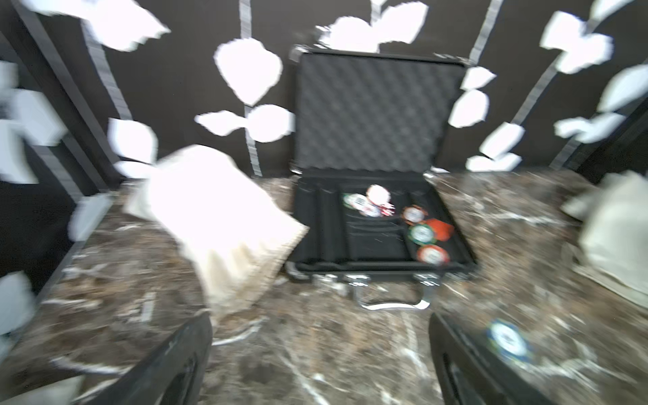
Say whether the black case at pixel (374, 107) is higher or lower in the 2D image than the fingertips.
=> higher
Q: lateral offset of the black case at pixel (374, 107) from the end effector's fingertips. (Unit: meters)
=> right by 0.102
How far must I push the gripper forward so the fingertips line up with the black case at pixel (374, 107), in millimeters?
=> 370
